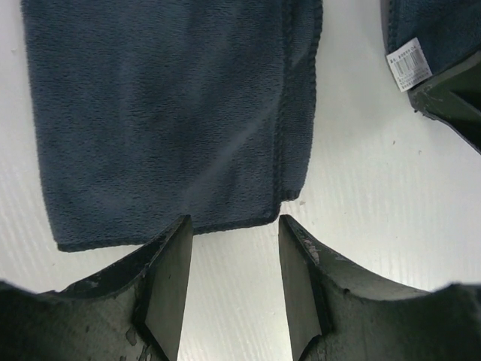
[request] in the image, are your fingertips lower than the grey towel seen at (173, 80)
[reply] Yes.
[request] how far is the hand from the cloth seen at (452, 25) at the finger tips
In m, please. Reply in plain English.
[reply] The separation between the fingertips and the cloth seen at (452, 25) measures 0.172 meters.
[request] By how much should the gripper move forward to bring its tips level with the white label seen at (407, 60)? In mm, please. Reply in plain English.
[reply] Measured along the approach axis, the fingertips are short of the white label seen at (407, 60) by 92 millimeters.
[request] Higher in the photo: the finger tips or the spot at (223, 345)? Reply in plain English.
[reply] In the photo, the finger tips appear higher than the spot at (223, 345).
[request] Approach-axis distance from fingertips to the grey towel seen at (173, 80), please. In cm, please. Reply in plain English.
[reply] The axial distance from the jaws to the grey towel seen at (173, 80) is 6.2 centimeters.
